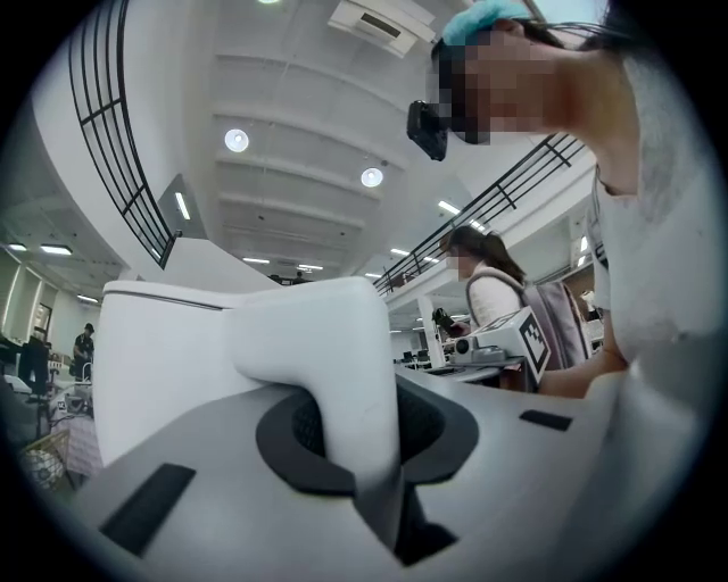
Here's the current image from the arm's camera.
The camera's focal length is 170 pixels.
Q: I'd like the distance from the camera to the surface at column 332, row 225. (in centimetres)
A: 536.3 centimetres
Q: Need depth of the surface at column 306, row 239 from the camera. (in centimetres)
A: 571.4 centimetres
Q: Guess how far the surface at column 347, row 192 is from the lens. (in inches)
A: 173.0 inches
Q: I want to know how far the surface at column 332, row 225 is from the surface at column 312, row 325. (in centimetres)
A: 575.9 centimetres
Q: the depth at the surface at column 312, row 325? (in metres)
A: 0.081 metres
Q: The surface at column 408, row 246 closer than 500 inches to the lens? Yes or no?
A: Yes
